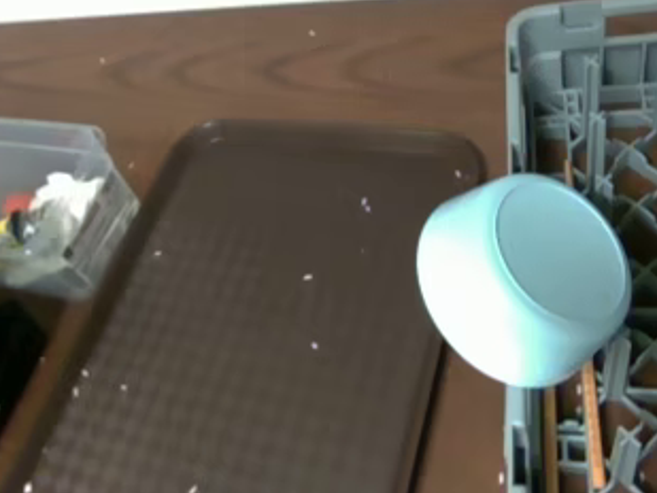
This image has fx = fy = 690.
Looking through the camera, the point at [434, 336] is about 0.503 m away.
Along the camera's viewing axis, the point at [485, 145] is 0.584 m out.
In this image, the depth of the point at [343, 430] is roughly 0.488 m.
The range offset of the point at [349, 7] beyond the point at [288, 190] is 0.115 m.
